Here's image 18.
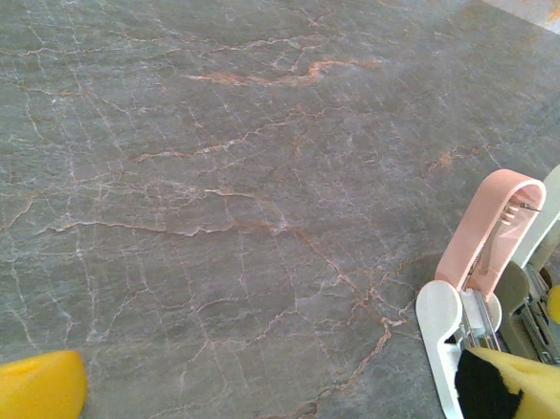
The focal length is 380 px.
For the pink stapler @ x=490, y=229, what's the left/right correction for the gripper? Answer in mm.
right 92 mm
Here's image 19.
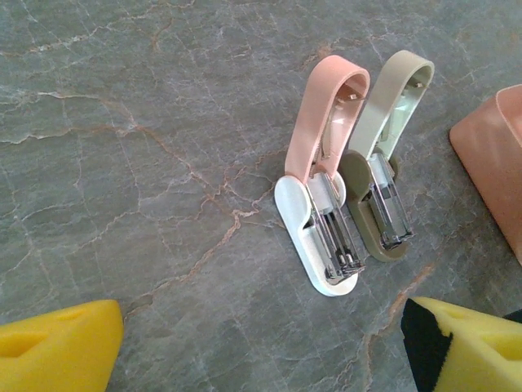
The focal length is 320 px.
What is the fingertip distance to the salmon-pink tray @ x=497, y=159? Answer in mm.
236 mm
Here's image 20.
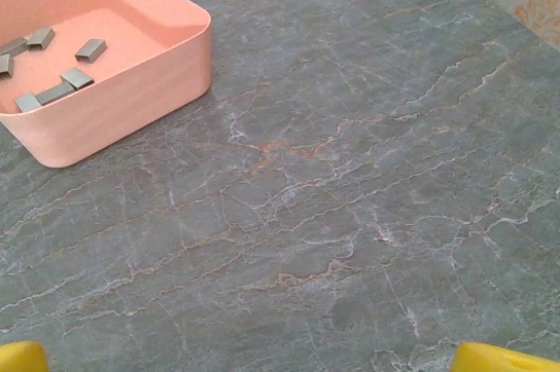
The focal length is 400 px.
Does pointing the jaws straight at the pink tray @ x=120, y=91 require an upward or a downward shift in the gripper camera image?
up
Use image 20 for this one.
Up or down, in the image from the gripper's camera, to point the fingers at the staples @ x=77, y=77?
up
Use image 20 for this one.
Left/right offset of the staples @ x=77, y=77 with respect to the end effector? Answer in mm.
left 117 mm
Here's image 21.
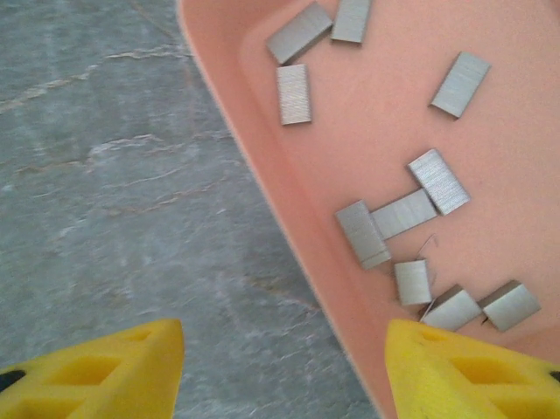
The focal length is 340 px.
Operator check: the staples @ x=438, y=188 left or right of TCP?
right
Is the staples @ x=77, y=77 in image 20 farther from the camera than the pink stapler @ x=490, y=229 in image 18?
yes
